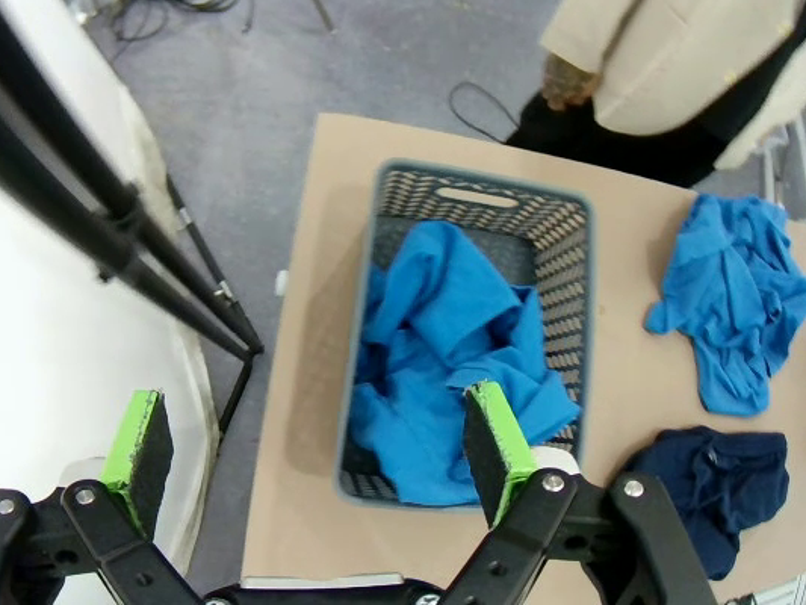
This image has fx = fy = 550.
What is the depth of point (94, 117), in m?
1.158
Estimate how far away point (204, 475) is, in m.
1.211
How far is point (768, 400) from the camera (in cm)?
59.4
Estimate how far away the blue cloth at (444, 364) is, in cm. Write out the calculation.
Physical size ≈ 21.2 cm
Edges: (355, 441), (533, 289)
Apparent size = √((533 − 355)² + (441 − 289)²) = 234 px
Distance from the camera = focal length × physical size ÷ apparent size = 550 × 21.2 ÷ 234 = 49.8 cm
